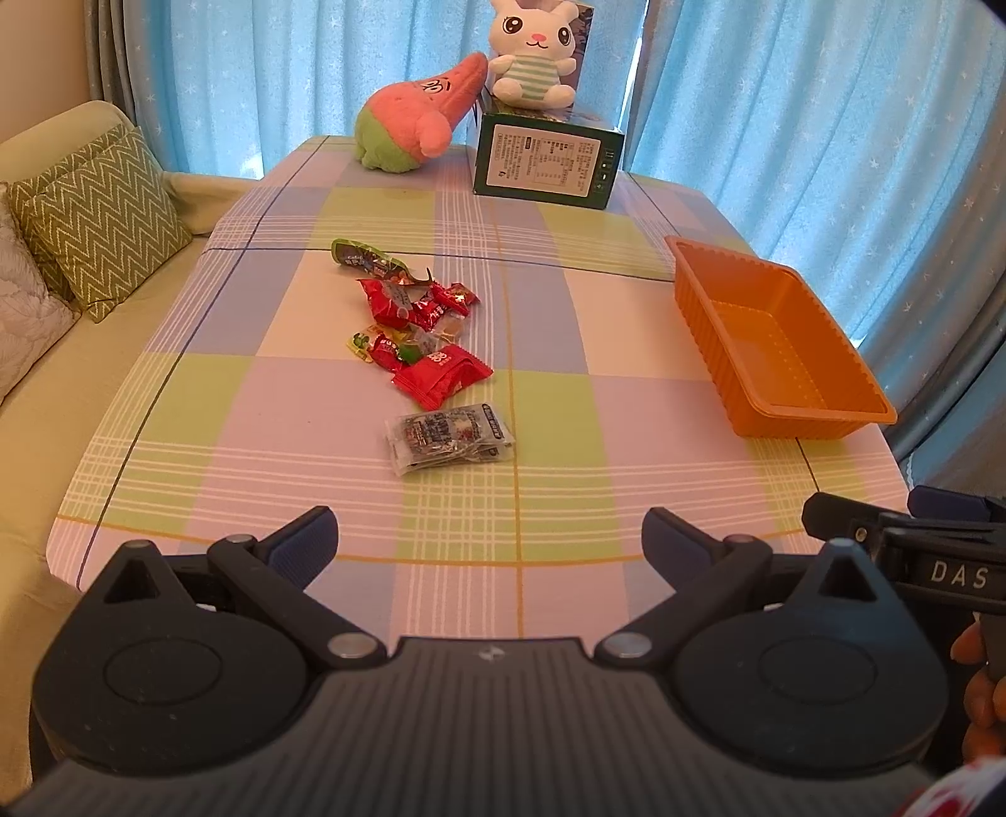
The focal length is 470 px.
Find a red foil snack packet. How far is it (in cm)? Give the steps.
Position in the image: (448, 370)
Endpoints: (409, 395), (473, 355)
Apparent size = √((473 - 409)² + (395 - 355)²) = 75 px
Physical size ≈ 6.1 cm
Distance from the camera = focal length · physical size / apparent size = 470 · 6.1 / 75 = 38.2 cm
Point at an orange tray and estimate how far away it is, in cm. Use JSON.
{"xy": [787, 372], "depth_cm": 47.5}
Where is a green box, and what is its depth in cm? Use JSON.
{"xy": [515, 146], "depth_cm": 58.7}
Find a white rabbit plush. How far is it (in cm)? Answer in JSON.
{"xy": [532, 41], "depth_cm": 50.5}
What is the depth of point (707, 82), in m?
0.734
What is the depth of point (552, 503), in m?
0.325
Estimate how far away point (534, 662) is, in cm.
5.7
